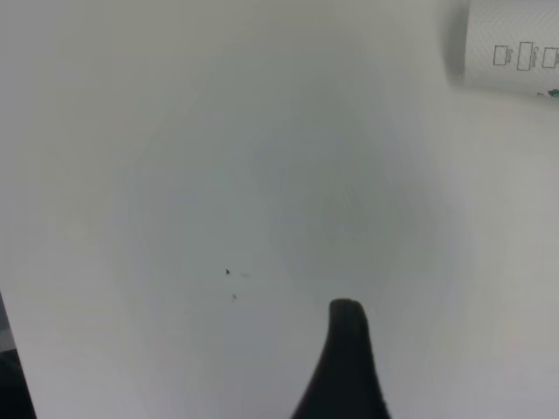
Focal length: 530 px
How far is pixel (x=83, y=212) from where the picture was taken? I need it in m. 0.469
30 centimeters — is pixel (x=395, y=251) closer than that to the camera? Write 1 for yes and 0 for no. 0
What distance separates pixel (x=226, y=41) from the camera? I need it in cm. 42.9
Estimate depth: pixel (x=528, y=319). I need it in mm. 386
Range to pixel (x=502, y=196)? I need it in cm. 38.6
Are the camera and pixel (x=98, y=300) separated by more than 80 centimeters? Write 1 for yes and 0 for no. 0
